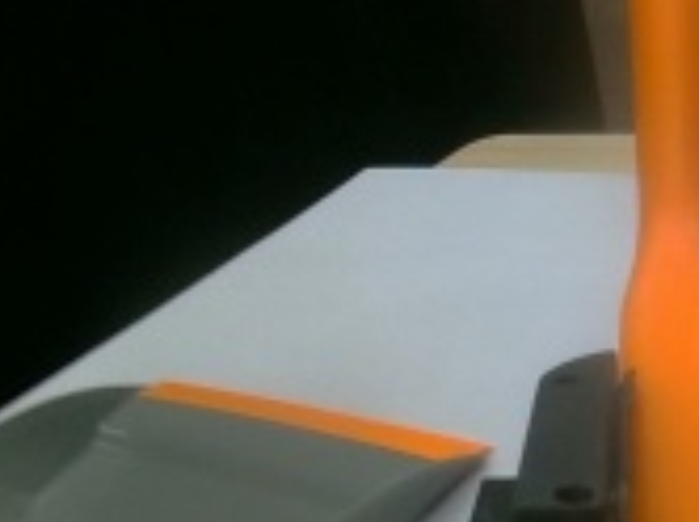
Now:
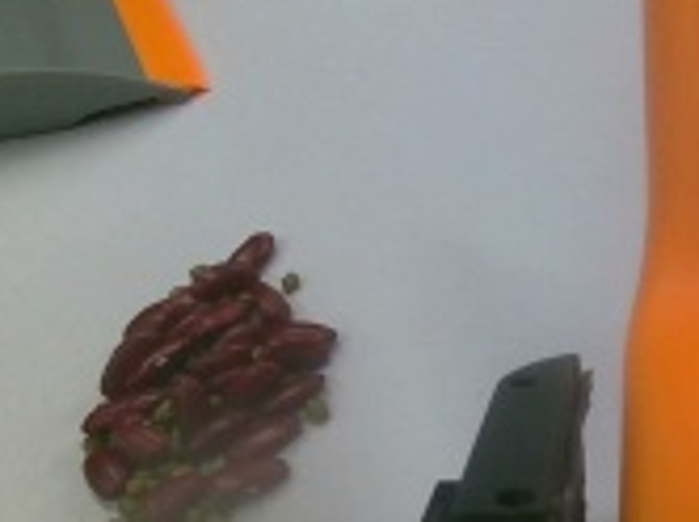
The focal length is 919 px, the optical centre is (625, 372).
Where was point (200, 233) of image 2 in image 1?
out of view
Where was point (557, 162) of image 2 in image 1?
out of view
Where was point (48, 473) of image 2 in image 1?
out of view
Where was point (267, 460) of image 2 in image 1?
out of view
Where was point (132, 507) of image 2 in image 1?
out of view
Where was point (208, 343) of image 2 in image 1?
out of view
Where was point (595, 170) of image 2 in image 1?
out of view
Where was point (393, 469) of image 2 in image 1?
out of view
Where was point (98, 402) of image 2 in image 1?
out of view
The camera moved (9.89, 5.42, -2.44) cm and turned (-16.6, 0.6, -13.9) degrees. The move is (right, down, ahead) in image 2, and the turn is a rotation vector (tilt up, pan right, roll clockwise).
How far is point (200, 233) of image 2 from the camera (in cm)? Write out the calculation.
Same point in image 1: out of view, so can't triangulate
Depth by eye ≈ 24.0 cm
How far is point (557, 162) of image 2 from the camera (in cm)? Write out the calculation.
Same point in image 1: out of view, so can't triangulate
Depth by eye ≈ 25.3 cm
